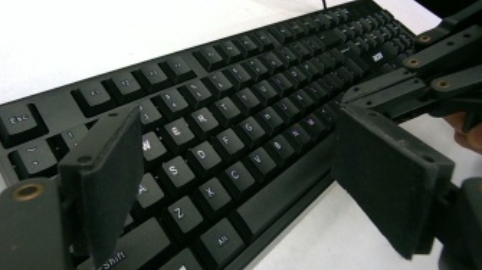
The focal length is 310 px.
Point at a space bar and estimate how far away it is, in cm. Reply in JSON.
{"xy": [258, 213], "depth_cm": 16.0}
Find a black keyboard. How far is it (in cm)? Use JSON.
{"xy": [236, 98], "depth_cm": 20.4}
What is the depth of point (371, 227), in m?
0.201
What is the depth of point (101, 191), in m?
0.068
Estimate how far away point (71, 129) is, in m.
0.151
